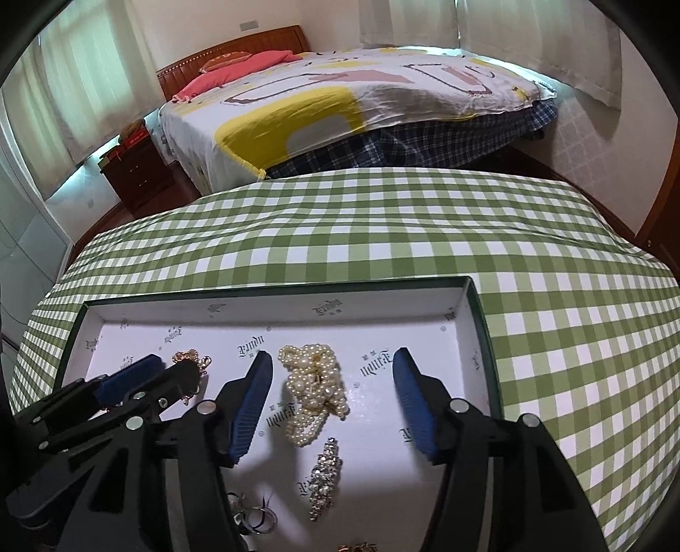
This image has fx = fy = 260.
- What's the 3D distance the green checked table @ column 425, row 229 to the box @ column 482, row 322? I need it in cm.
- around 10.4 centimeters
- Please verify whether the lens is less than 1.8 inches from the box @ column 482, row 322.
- no
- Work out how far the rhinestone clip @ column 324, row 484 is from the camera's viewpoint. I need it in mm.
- around 100 millimeters
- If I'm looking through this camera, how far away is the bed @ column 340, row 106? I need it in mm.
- around 312 millimeters
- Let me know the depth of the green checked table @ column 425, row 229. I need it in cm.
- around 19.0 centimeters
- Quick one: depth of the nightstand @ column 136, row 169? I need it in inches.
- around 53.8 inches
